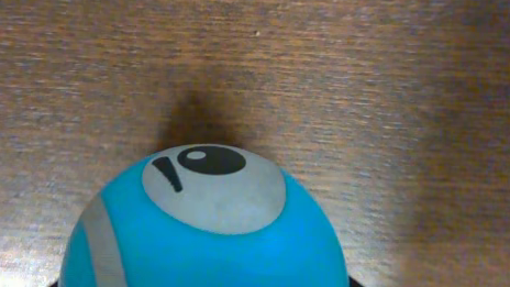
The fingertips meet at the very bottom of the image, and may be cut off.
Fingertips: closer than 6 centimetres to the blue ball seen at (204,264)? Yes
